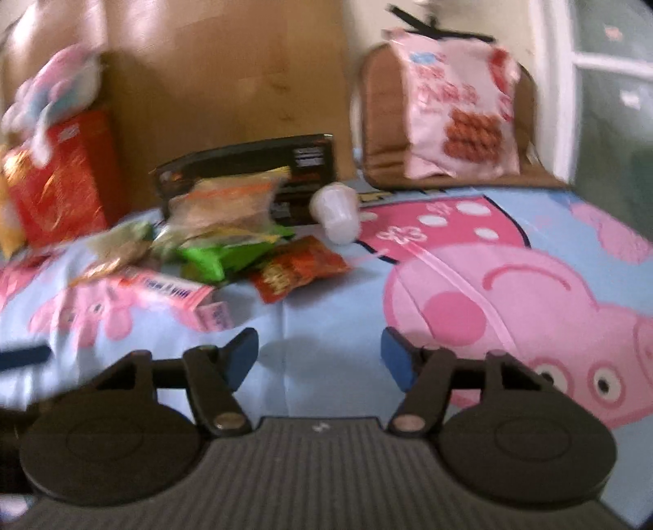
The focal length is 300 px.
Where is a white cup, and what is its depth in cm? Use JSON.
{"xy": [334, 203], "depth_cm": 25.5}
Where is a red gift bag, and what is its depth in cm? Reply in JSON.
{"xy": [69, 199], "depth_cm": 35.0}
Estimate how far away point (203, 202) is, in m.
0.22
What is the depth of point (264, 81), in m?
0.40
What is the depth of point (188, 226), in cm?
20.3
